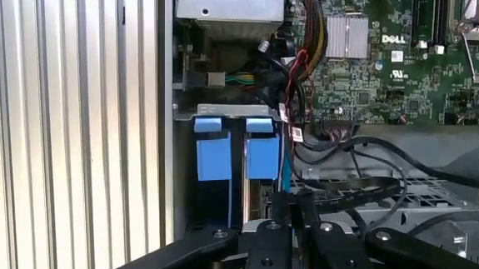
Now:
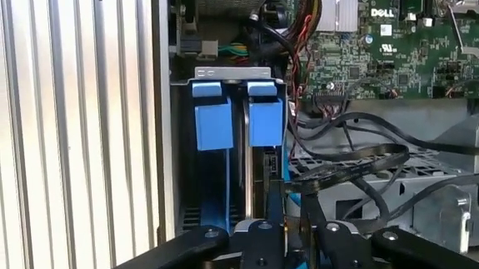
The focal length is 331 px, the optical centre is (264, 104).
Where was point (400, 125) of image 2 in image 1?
[410, 150]
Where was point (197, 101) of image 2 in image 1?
[198, 135]
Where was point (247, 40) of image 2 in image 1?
[254, 70]
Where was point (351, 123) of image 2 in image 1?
[358, 148]
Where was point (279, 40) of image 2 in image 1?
[284, 71]
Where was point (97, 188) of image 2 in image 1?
[114, 199]
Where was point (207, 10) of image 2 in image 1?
[219, 37]
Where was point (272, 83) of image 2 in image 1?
[270, 120]
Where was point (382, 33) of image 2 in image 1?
[393, 59]
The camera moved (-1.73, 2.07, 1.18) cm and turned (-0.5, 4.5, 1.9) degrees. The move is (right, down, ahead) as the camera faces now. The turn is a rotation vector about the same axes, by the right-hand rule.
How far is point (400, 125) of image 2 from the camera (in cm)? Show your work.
In image 1: (410, 150)
Lens distortion: small
With the camera's turn undone = (410, 150) rotated by (0.5, -4.5, -1.9) degrees = (381, 141)
Disparity in x = 381 - 400 = -19 px
Pixels from centre = 381 - 264 = 117 px
Depth = (focal length × move right - pixels from centre × move ahead) / disparity = (331 × (-1.73) - 117 × 1.18) / (-19) = (-572.63 - 138.06) / (-19) = -710.69 / (-19) = 37.4 cm
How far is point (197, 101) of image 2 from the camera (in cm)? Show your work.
In image 1: (198, 135)
Lens distortion: small
With the camera's turn undone = (198, 135) rotated by (0.5, -4.5, -1.9) degrees = (172, 135)
Disparity in y = 135 - 101 = 34 px
Pixels from centre = 135 - 104 = 31 px
Depth = (focal length × move down - pixels from centre × move ahead) / disparity = (331 × 2.07 - 31 × 1.18) / 34 = (685.17 - 36.58) / 34 = 648.59 / 34 = 19.1 cm
